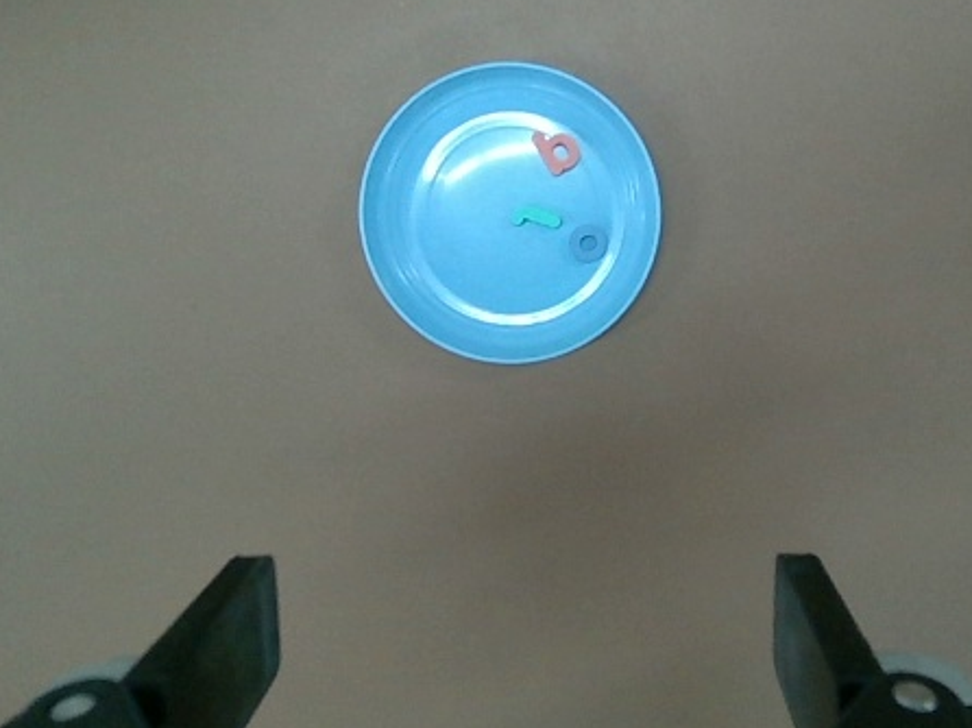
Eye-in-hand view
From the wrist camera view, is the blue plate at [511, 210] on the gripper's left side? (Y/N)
Y

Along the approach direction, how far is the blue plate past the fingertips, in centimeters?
41.5

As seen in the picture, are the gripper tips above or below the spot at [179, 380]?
below

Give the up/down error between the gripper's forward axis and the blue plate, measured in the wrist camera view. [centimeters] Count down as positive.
-5.5

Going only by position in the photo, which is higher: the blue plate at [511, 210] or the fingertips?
the blue plate at [511, 210]

